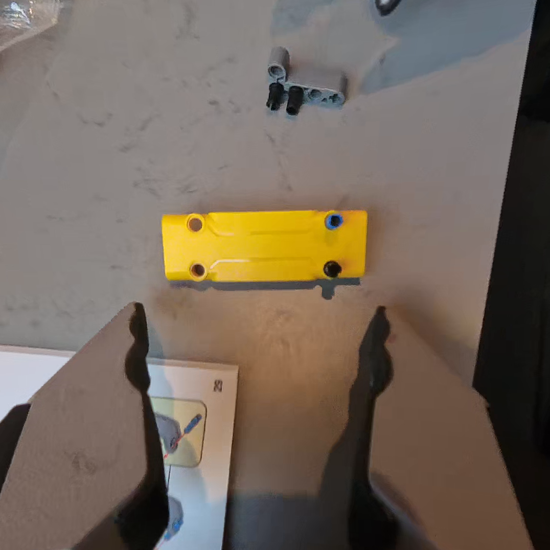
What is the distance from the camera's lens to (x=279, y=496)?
0.433 feet

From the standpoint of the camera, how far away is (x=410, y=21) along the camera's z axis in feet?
0.645

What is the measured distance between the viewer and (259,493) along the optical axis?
5.21 inches

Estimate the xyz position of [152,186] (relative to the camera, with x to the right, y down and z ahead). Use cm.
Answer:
(-5.0, -3.3, 17.3)

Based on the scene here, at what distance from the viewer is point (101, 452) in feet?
0.235

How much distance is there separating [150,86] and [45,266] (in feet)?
0.288

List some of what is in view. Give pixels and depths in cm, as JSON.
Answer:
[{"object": "yellow panel", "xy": [264, 245], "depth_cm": 15.1}, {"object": "smooth desk", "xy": [99, 172], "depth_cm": 17.6}]

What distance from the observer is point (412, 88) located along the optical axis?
18.6 centimetres

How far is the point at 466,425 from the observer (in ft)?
0.265

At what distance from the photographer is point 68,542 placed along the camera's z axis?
55 mm

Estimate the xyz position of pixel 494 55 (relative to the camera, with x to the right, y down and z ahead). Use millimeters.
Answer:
(89, -85, 190)

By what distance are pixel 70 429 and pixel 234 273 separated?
0.084 m

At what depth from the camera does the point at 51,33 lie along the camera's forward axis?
198 mm
